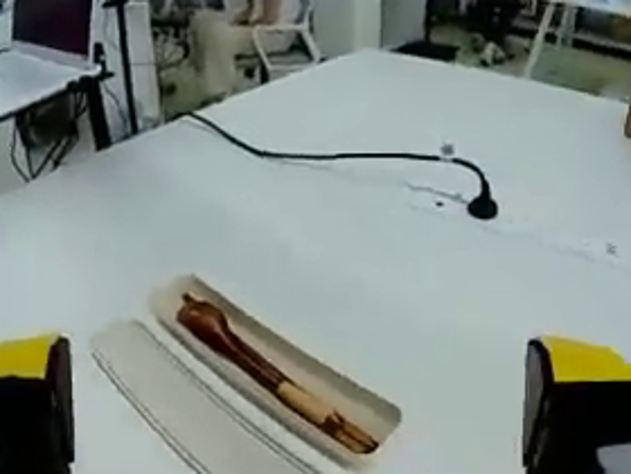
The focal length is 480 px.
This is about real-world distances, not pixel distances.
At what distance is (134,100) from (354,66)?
4.644ft

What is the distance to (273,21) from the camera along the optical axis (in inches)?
92.96

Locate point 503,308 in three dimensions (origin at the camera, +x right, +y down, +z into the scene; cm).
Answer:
(17.6, 7.3, 42.5)

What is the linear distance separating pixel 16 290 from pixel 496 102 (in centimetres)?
84.8

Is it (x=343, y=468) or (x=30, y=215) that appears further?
(x=30, y=215)

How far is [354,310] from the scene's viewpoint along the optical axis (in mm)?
433

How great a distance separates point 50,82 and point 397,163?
543mm

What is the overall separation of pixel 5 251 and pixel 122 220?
154mm

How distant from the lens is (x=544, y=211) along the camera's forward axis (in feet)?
1.810

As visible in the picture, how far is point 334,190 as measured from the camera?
0.601 meters

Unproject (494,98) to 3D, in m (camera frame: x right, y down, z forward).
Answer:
(0.359, -0.261, 0.869)

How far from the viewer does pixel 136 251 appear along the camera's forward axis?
49.7cm

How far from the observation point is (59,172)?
64.0 cm

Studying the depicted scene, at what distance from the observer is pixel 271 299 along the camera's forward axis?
44.6cm

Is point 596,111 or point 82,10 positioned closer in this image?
point 82,10

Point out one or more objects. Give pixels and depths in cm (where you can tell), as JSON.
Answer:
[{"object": "cutlery case", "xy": [278, 371], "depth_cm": 36.2}, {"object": "white table", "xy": [557, 328]}]

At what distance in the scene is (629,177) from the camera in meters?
0.606

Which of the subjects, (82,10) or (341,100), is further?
(341,100)
